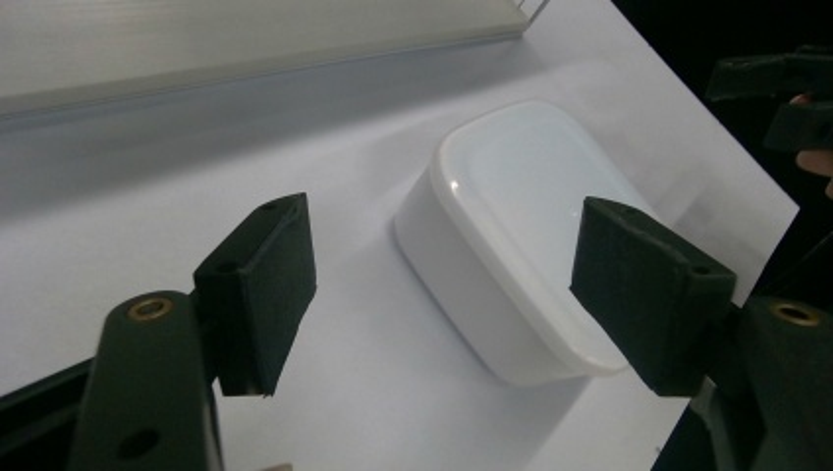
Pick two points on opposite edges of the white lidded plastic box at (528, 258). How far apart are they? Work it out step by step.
Real size ≈ 12.0 cm
Edge pixels: (450, 321), (626, 180)
Apparent size = sqrt((626 - 450)^2 + (321 - 180)^2) = 226 px
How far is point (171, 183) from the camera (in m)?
0.188
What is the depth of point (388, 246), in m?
0.222
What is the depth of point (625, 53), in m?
0.476
